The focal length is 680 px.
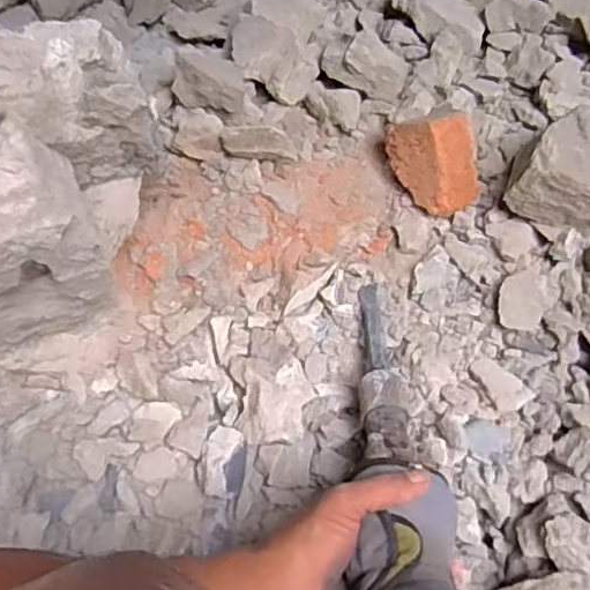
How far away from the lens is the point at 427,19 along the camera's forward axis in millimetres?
796

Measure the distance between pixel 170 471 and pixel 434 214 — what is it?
1.185ft

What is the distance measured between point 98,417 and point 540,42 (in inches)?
25.73

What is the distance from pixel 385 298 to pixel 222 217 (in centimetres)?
19.4

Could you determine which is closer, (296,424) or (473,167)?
(296,424)

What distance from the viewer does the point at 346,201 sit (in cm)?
73.5

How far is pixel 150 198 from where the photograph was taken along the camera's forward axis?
0.77 metres

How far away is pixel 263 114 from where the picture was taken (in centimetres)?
73.9

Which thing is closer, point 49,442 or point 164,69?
point 49,442

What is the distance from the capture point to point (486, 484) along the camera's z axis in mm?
613

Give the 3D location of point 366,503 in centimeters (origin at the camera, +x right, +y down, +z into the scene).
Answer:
(4.9, 14.2, 47.3)

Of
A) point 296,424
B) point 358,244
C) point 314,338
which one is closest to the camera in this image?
point 296,424

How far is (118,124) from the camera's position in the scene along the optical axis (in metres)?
0.54

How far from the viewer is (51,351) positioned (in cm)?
65.4

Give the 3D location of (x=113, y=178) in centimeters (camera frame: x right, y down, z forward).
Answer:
(-16.4, -10.6, 61.2)

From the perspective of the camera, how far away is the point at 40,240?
467 mm

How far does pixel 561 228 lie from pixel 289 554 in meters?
0.42

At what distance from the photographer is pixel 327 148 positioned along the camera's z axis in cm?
75.4

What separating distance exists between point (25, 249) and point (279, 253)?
0.29 metres

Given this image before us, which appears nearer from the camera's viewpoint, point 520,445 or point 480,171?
point 520,445

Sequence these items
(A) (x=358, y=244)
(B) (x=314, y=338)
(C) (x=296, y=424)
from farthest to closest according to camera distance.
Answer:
1. (A) (x=358, y=244)
2. (B) (x=314, y=338)
3. (C) (x=296, y=424)

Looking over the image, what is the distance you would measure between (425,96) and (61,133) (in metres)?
0.41

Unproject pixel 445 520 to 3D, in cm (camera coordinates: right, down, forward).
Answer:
(10.5, 15.7, 48.2)
